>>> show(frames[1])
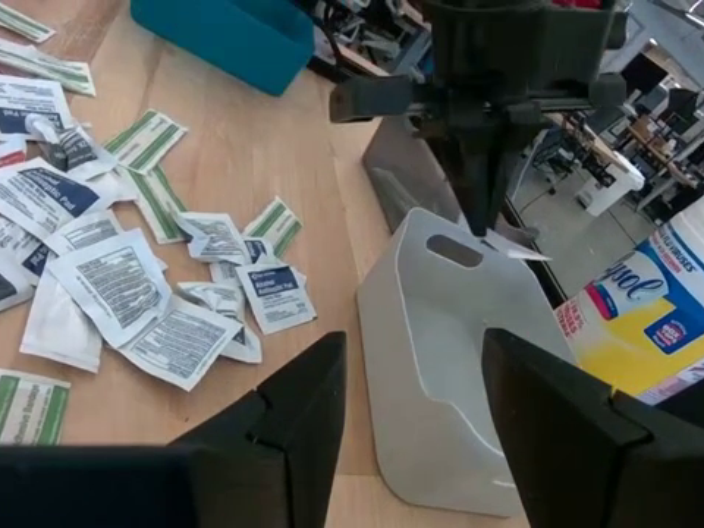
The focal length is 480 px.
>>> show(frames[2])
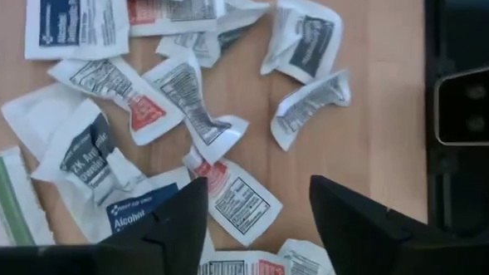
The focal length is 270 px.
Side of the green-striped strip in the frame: left.
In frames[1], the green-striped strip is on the left.
